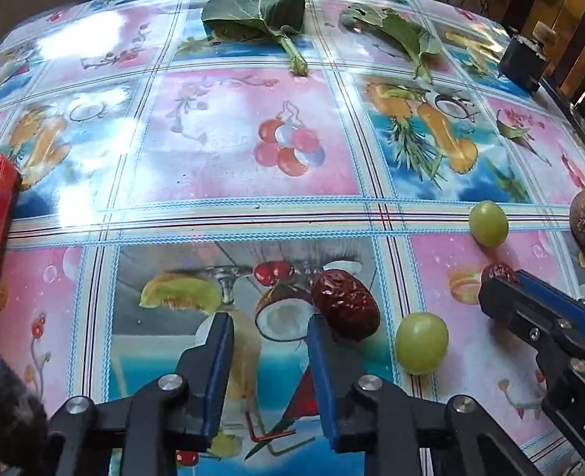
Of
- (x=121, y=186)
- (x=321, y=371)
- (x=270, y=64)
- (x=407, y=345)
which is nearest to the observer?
(x=321, y=371)

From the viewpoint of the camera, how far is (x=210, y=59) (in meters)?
0.223

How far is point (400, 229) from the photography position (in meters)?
0.160

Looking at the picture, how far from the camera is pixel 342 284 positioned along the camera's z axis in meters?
0.124

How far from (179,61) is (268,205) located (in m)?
0.163

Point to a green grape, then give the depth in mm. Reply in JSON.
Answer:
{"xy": [422, 343], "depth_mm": 114}

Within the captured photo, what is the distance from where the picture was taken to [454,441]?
0.057 m

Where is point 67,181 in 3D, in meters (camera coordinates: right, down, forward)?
(-0.136, -0.035, 0.155)

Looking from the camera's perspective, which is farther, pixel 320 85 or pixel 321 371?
pixel 320 85

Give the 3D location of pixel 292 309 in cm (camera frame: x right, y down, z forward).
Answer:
(0.0, 3.1, 13.4)

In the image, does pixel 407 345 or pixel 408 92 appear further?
pixel 408 92

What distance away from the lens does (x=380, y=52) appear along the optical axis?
256mm

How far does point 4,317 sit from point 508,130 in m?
0.390

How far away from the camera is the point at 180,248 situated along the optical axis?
5.59 inches

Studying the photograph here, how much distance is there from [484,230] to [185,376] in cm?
15.8

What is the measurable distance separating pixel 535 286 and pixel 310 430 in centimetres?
12.5

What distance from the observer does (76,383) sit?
105mm

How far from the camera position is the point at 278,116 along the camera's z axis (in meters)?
0.192
